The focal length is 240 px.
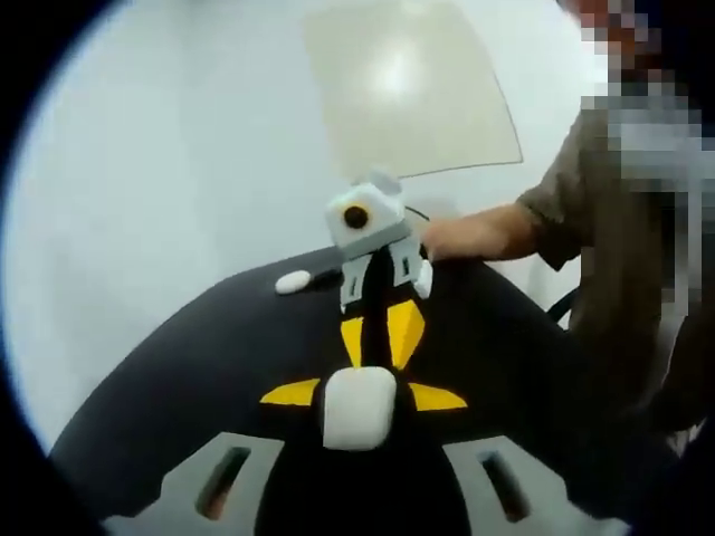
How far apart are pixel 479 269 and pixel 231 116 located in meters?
0.819

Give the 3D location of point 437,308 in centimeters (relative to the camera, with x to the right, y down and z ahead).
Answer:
(7.1, 3.3, 22.5)

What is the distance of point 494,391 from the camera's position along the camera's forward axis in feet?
0.372

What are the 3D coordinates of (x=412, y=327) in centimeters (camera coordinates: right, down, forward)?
(3.2, 3.4, 15.3)

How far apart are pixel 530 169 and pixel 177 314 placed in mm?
1138

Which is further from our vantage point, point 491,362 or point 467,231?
point 467,231

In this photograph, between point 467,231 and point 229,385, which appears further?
point 467,231

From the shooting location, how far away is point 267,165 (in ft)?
2.036

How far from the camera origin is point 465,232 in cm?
30.1

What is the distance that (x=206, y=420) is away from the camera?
13.2 cm

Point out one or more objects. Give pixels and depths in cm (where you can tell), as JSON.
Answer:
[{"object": "beige panel", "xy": [402, 89], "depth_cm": 52.7}, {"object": "black table", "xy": [169, 380]}, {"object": "white charging case", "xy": [358, 408], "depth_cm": 8.8}]

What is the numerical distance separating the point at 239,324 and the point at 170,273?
0.404 metres

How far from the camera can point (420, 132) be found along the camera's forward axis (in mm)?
577

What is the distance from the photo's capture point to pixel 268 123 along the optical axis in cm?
57.0

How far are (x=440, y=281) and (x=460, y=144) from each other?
53.2 centimetres

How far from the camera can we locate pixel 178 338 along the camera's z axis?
1.012 feet

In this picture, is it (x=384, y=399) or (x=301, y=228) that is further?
(x=301, y=228)

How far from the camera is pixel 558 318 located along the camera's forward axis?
1.171ft
